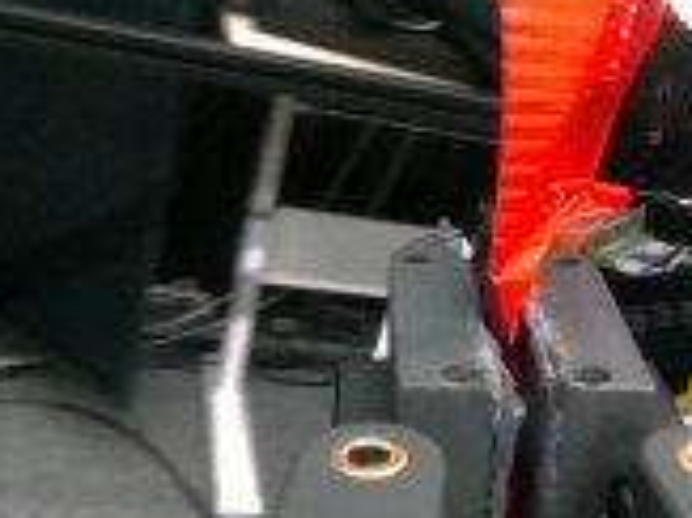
Could you check which is nearer to the camera, point (x=180, y=99) or point (x=486, y=53)?
Point (x=486, y=53).
Report the point-to-point distance between point (x=180, y=99) and point (x=129, y=197).
0.18 meters.
Any idea how far point (x=36, y=430) is from point (x=486, y=53)?
0.99 meters.
As seen in the photo, which lies farther from the camera: point (x=129, y=197) or point (x=2, y=388)?
Point (x=2, y=388).
Range to point (x=2, y=316)?
1.62 meters.
Distance from point (x=142, y=452) to point (x=2, y=388)?
0.29 meters.
What's the distance from my viewpoint to point (x=142, y=452)?
1.58 meters.
What's the distance from my viewpoint to point (x=36, y=430)?
1.58 meters.
